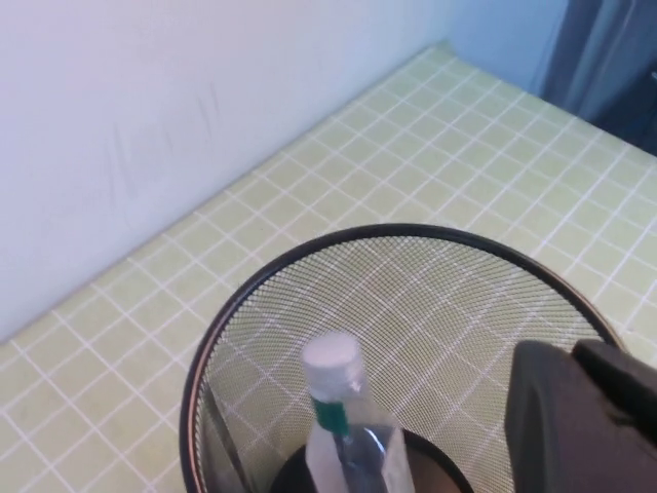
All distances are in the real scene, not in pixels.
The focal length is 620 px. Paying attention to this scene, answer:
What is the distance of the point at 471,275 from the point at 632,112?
5.363ft

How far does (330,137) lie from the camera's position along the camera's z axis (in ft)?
2.679

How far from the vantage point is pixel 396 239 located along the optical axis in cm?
38.3

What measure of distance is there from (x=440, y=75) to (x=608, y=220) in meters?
0.319

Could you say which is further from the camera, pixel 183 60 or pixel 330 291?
pixel 183 60

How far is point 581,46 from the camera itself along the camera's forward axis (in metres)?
1.342

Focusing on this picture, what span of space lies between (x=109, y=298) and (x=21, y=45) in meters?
0.289

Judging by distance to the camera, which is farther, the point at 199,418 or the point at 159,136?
the point at 159,136

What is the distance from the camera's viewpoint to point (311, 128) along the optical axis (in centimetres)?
82.8

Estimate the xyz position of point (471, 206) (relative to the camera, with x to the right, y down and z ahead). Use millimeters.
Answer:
(177, -58, 743)

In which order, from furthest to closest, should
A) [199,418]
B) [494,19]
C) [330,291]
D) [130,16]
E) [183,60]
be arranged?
[494,19]
[183,60]
[130,16]
[330,291]
[199,418]

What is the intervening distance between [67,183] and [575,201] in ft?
1.856

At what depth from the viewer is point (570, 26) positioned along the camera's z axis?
1294 millimetres

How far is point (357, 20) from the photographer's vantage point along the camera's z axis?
76.2cm

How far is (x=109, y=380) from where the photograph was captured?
23.98 inches

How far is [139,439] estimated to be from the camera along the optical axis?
0.573m

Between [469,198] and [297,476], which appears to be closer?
[297,476]

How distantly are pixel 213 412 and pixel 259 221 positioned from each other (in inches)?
15.75

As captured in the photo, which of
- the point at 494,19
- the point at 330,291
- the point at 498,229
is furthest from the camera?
the point at 494,19

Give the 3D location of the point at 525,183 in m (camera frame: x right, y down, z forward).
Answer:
(0.248, -0.088, 0.768)

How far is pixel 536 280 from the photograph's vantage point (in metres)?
0.360

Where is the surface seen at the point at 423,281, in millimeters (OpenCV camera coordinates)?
(66, 18, 410)

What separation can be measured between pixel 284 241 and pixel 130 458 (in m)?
0.279
